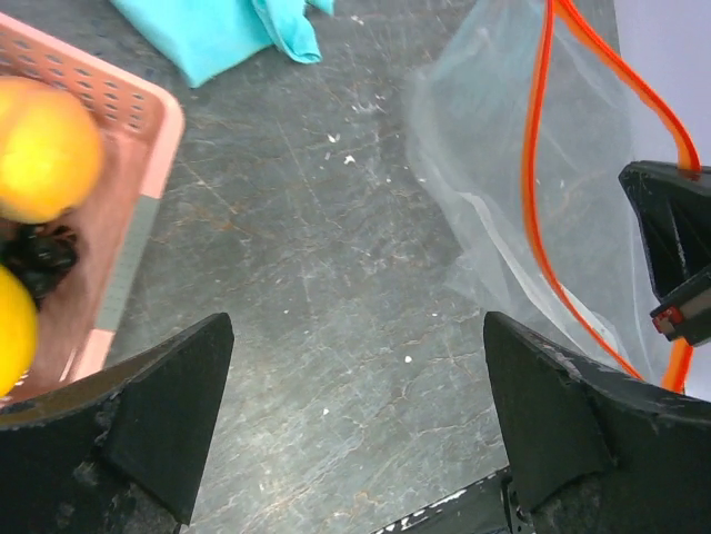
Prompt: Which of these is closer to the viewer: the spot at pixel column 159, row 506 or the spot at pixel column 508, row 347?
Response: spot at pixel column 159, row 506

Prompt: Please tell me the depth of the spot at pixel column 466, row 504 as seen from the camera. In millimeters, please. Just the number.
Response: 454

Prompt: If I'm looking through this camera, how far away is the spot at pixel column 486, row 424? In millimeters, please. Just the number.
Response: 476

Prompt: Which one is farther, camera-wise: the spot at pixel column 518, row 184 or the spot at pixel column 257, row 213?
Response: spot at pixel column 518, row 184

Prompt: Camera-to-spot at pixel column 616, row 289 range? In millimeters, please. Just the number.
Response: 611

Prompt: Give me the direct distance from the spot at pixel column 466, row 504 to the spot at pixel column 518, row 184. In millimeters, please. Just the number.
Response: 367

